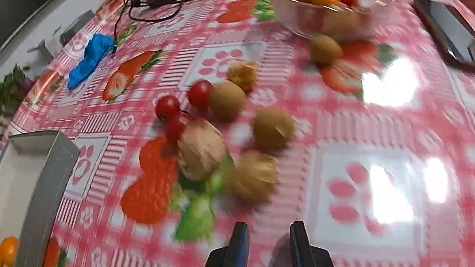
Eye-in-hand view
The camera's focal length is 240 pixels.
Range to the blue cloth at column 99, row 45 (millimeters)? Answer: about 280 millimeters
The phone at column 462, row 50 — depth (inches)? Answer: about 6.8 inches
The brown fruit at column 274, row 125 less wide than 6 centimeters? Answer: yep
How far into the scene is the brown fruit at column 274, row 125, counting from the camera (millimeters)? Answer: about 143 millimeters
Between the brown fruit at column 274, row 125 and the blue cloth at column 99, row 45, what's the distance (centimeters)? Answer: about 34.7 centimeters
